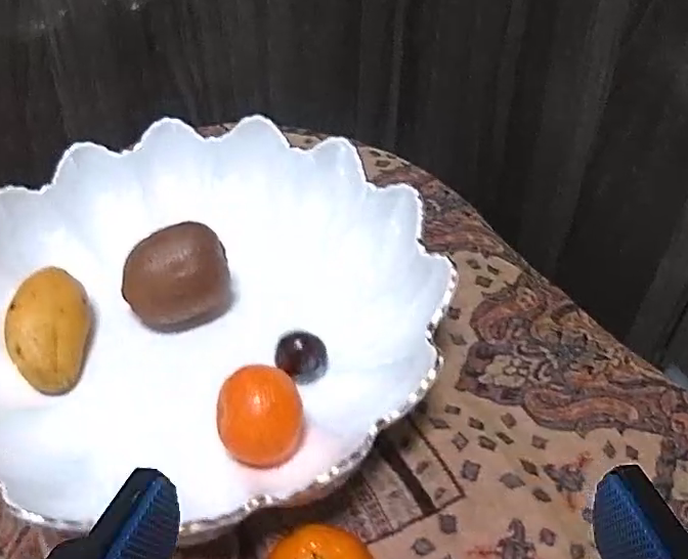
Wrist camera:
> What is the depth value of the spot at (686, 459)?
About 299 millimetres
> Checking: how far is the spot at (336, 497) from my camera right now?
About 288 millimetres
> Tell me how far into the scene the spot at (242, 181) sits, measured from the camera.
About 408 millimetres
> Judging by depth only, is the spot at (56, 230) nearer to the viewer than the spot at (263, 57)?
Yes
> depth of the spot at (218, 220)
About 409 millimetres
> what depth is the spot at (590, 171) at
About 423 millimetres
